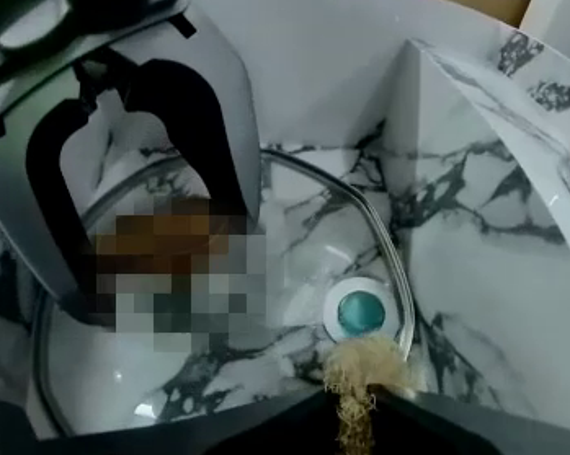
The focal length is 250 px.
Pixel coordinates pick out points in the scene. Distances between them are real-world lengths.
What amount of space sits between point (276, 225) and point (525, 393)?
0.666 feet

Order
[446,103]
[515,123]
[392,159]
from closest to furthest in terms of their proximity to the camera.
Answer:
[515,123] → [446,103] → [392,159]

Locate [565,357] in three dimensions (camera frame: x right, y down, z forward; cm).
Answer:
(8.2, 3.8, 3.6)

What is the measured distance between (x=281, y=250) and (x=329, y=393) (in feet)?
0.417

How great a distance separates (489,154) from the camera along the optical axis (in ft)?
0.277

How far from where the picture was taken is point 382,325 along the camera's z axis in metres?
0.158

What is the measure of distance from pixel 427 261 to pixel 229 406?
0.161 metres

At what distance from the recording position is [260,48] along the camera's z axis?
212mm

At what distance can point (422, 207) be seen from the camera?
15.6 centimetres

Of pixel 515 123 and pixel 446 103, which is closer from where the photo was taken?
pixel 515 123

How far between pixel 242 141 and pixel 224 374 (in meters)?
0.139

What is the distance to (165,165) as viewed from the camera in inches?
11.03

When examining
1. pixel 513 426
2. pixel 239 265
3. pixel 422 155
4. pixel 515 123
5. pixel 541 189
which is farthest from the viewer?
pixel 239 265

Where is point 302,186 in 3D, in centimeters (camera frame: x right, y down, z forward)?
(1.7, -4.1, 24.9)

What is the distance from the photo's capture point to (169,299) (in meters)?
0.184

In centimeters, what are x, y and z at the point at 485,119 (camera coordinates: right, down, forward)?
(8.8, -5.4, 8.6)

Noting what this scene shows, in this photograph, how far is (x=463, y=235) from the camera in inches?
4.09

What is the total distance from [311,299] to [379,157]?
0.639ft

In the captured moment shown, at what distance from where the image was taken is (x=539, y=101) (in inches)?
4.34

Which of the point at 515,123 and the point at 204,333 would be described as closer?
the point at 515,123

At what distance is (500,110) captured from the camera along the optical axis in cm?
9.4

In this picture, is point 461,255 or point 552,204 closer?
point 552,204
